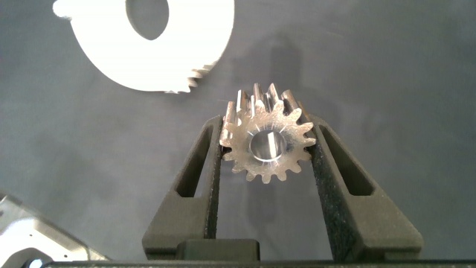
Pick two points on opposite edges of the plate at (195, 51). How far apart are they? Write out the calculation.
Physical span ≈ 13.7 cm
Edge pixels: (80, 46), (225, 46)
Span in the image = 225 - 80 = 145 px
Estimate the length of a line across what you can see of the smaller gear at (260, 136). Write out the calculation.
Physical span ≈ 4.1 cm
Edge pixels: (227, 160), (301, 109)
Span in the image = sqrt((301 - 227)^2 + (160 - 109)^2) = 90 px
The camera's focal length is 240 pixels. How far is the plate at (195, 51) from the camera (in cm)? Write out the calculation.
Depth = focal length * physical span / span in the image = 240 * 13.7 / 145 = 22.7 cm
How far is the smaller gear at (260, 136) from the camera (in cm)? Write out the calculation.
Depth = focal length * physical span / span in the image = 240 * 4.1 / 90 = 10.9 cm
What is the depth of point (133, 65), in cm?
22.3
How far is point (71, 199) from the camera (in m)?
0.285
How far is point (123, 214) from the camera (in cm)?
28.2
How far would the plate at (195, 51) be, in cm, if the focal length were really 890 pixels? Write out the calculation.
Depth = focal length * physical span / span in the image = 890 * 13.7 / 145 = 84.1 cm
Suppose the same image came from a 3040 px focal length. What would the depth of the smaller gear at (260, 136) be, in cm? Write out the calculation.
Depth = focal length * physical span / span in the image = 3040 * 4.1 / 90 = 138.5 cm
